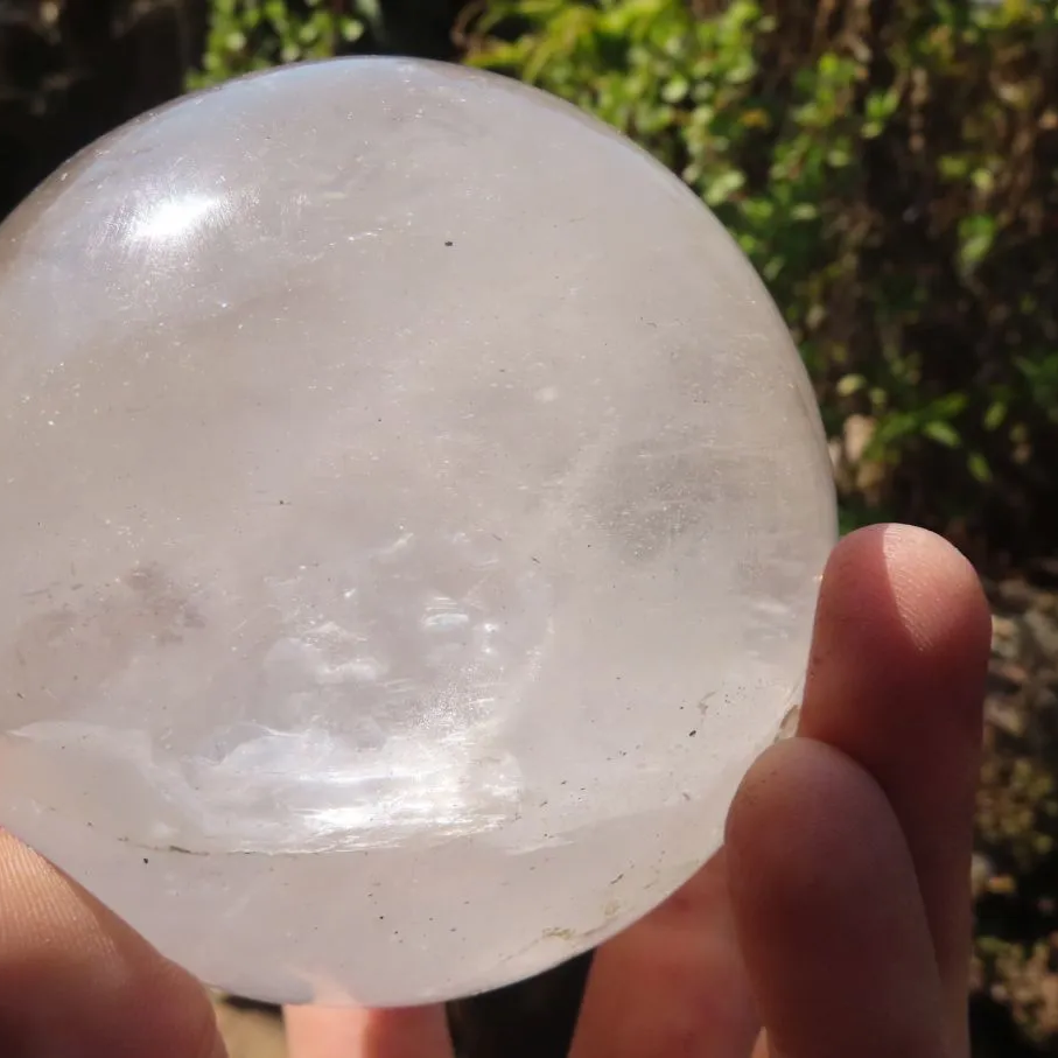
The camera sees the polished crystal ball at a depth of 159 millimetres.
Looking through the camera, pixel 590,370 is about 164 millimetres away.
In this image, the depth of pixel 34,345 is roughly 167 millimetres.
The actual distance between the polished crystal ball seen at 362,531 and pixel 590,370 is close to 27 millimetres.
The picture puts pixel 762,452 at a depth of 169 millimetres.
In this image, the depth of pixel 563,400 is roughly 163 millimetres.
